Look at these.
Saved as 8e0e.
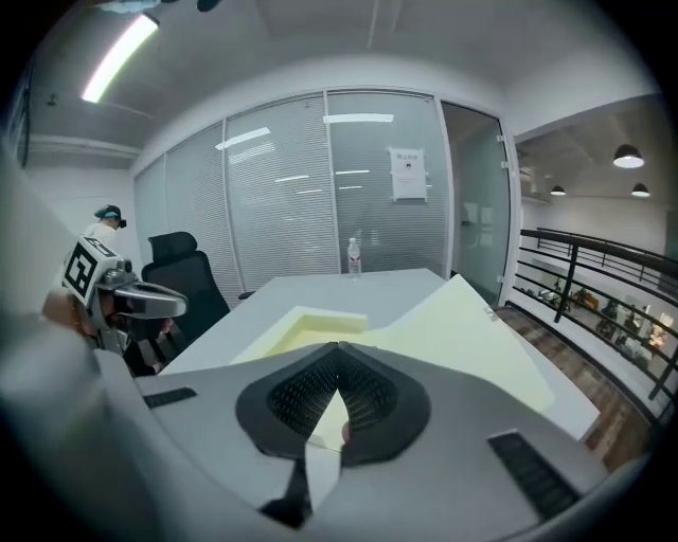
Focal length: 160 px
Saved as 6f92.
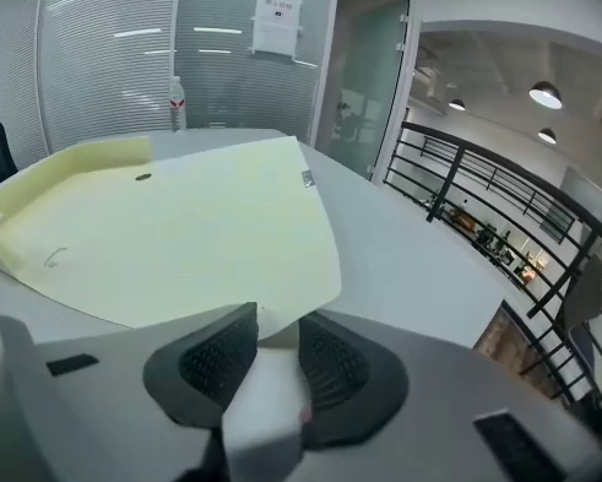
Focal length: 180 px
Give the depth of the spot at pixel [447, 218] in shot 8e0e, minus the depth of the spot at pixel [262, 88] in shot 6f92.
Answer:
28 centimeters
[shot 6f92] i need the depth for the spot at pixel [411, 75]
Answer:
134 centimeters
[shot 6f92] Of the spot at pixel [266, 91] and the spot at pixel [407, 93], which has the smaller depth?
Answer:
the spot at pixel [266, 91]
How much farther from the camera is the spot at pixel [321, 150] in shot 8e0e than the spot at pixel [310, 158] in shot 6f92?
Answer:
74 centimeters
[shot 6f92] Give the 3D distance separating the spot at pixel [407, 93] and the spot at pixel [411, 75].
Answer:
20 centimeters
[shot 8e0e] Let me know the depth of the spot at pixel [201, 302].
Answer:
81 centimeters
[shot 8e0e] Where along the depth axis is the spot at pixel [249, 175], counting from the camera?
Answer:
128 centimeters
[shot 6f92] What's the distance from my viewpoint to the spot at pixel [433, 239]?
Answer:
26 centimeters
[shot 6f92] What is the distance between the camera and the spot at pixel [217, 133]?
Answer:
61 centimeters
